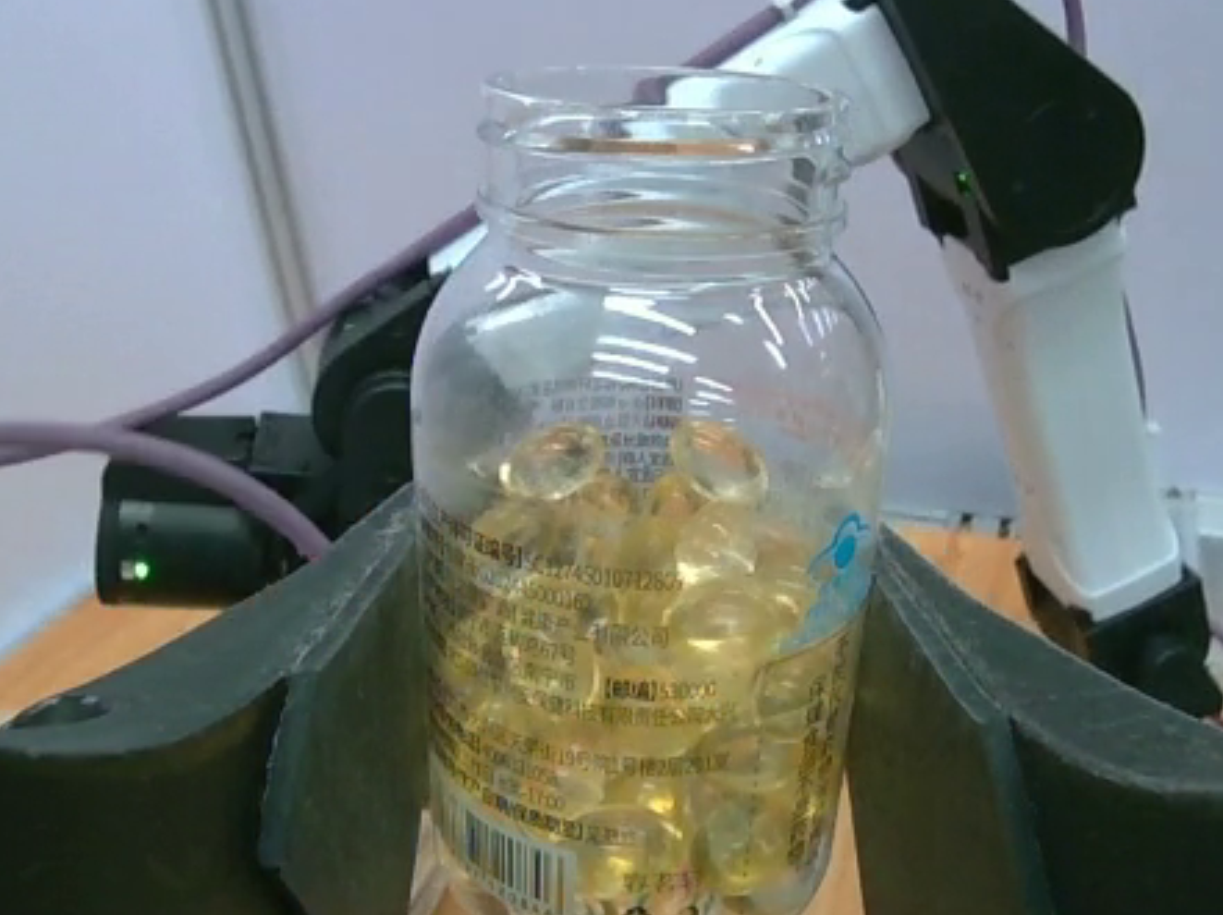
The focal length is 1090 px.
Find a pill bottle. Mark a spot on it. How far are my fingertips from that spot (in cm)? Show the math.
Where the fingertips would meet: at (643, 522), depth ≈ 14.9 cm
Pill bottle: at (647, 378), depth ≈ 10.1 cm
Forward = object depth - fingertip depth = 10.1 - 14.9 = -4.8 cm
Right of the fingertips ≈ 0.1 cm
Down from the fingertips ≈ -1.9 cm
Straight-line distance = √(forward² + right² + down²) = √((-4.8)² + 0.1² + (-1.9)²) = 5.2 cm
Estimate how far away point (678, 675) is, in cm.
10.5
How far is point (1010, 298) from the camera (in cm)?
41.1
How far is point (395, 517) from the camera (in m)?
0.130
